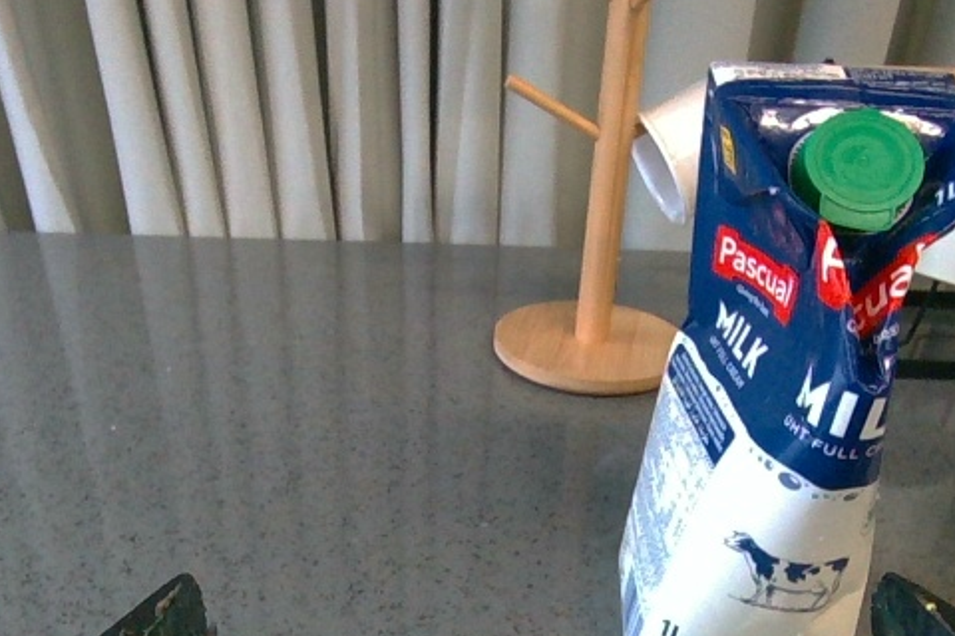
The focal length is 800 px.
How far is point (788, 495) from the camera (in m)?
0.211
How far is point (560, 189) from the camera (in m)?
0.708
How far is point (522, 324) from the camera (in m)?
0.537
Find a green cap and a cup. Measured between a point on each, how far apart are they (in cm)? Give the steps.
Green cap: pixel (858, 167), depth ≈ 19.9 cm
Cup: pixel (667, 150), depth ≈ 43.2 cm
Gap in the image plane ≈ 8.5 cm
Depth gap = 43.2 - 19.9 = 23.3 cm
Straight-line distance = sqrt(gap in the image plane^2 + depth gap^2) = sqrt(8.5^2 + 23.3^2) = 24.8 cm
